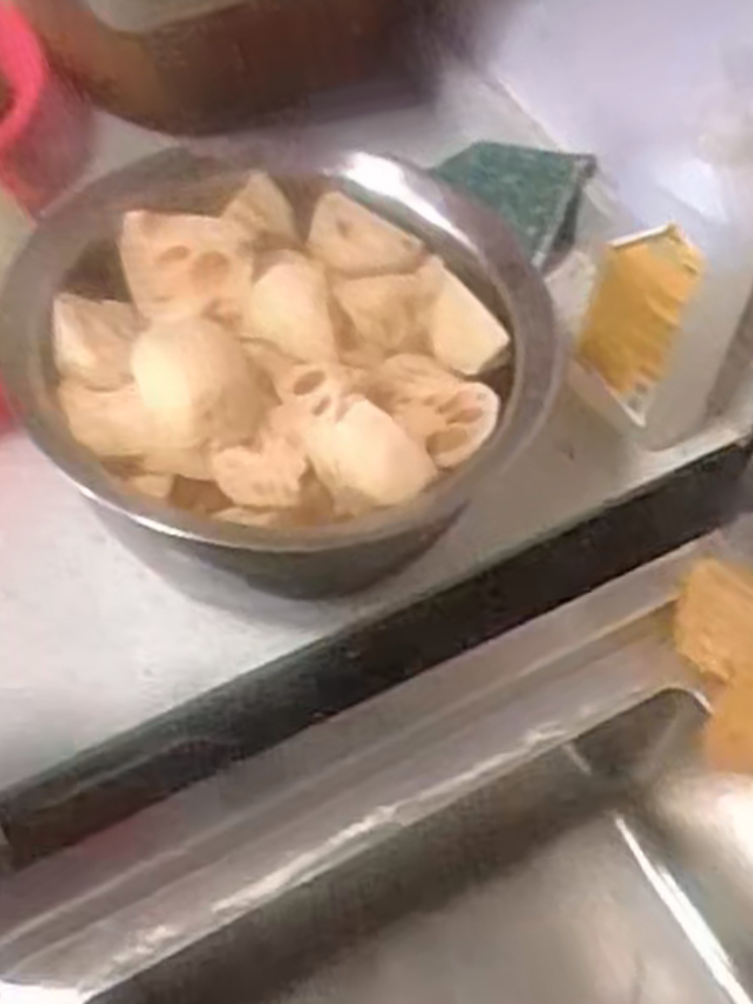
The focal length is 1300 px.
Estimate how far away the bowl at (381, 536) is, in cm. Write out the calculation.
Opposite edges: (0, 365), (564, 365)
Real span ≈ 32.6 cm
Span in the image = 564 - 0 = 564 px
Depth = focal length * real span / span in the image = 1300 * 32.6 / 564 = 75.1 cm
